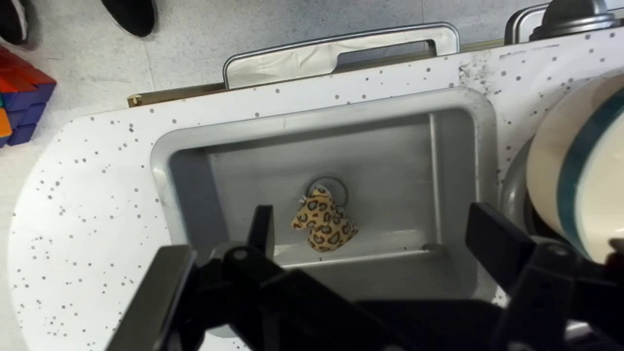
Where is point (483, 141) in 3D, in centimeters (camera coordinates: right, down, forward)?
(12.1, -2.4, 25.1)

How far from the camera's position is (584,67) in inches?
9.23

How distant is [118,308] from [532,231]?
13.42 inches

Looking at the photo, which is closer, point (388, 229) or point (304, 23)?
point (388, 229)

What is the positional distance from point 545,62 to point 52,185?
37.1 cm

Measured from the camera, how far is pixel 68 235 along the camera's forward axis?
0.972 ft

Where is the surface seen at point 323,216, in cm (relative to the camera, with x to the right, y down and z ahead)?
(1.2, 3.7, 33.2)

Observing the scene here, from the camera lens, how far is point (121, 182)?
28.0 centimetres

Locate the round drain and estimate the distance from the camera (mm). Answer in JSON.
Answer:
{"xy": [337, 186], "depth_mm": 344}

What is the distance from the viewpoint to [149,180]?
278 mm

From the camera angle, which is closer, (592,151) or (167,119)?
(592,151)

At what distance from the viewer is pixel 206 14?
0.762 m

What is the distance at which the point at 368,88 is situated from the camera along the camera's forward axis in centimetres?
24.9

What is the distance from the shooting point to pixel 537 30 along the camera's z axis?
10.90 inches

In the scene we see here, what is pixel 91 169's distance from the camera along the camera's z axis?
27.7 cm

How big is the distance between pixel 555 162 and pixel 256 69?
0.282 meters

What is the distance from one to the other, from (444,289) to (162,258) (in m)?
0.258

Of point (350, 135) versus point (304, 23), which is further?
point (304, 23)
